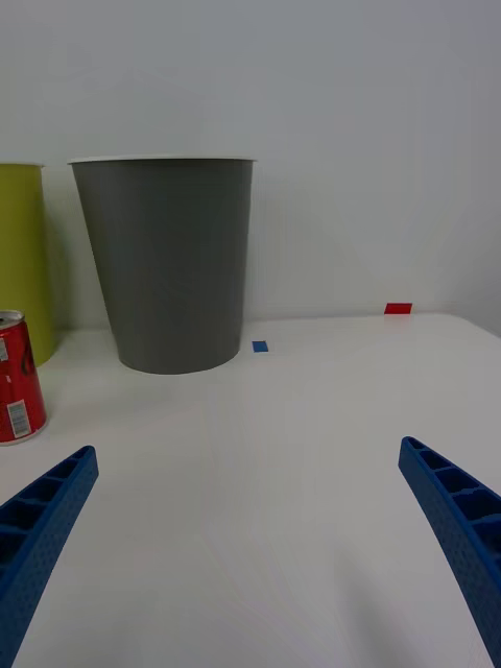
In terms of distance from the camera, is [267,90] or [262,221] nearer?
[267,90]

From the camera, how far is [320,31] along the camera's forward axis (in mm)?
491

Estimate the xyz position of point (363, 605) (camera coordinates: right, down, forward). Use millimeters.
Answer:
(60, 142, 213)

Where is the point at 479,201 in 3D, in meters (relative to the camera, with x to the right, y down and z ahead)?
(0.341, -0.197, 0.600)

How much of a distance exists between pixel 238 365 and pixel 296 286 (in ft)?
0.648

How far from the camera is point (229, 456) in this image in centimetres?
33.0

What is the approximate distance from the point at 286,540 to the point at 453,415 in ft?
0.718

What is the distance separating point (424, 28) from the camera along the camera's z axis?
19.74 inches

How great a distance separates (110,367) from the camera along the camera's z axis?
48.5 centimetres

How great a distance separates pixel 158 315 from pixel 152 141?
24.4cm

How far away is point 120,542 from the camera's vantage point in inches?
9.89

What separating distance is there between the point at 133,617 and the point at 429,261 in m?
0.603

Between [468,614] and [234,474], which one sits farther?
[234,474]

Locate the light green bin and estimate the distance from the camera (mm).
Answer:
(20, 260), 441 mm

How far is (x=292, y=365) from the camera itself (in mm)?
487

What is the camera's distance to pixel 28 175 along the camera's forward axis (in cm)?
43.1

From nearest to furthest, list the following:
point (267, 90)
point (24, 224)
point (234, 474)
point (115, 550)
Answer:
point (115, 550), point (234, 474), point (24, 224), point (267, 90)

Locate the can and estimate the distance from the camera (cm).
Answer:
(16, 375), 33.0 cm

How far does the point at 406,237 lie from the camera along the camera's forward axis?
0.614 metres

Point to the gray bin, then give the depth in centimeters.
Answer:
(167, 271), 41.6 centimeters
